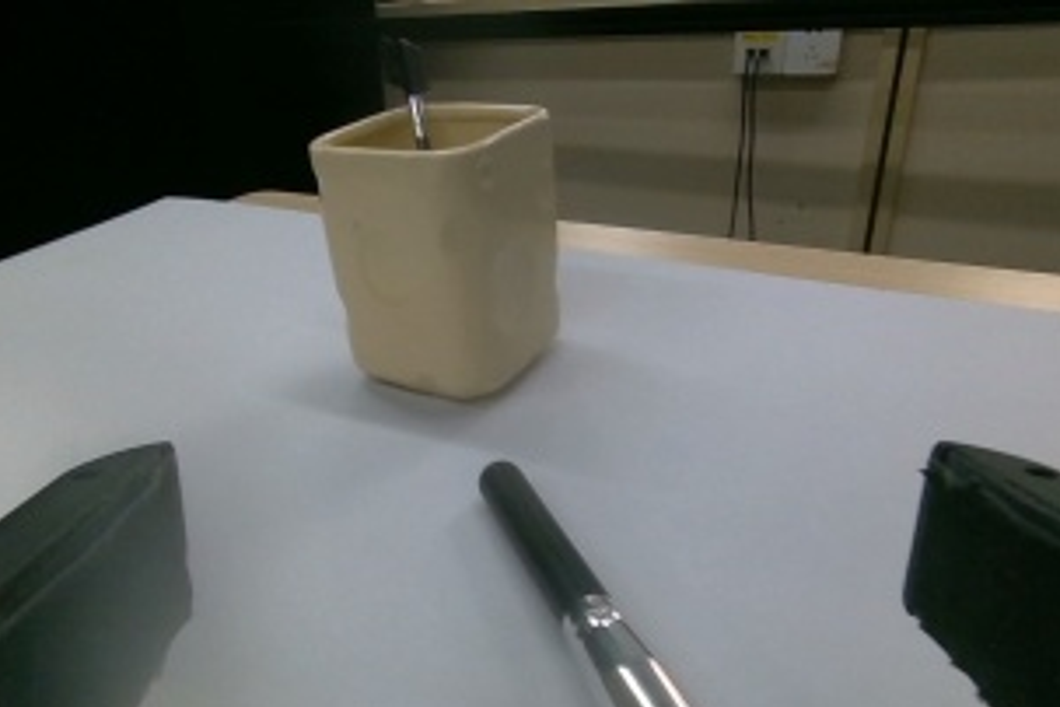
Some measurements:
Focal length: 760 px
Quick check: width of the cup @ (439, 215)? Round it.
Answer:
0.09 m
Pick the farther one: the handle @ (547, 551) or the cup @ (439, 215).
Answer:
the cup
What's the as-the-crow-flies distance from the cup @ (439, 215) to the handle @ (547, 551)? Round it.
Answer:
0.13 m
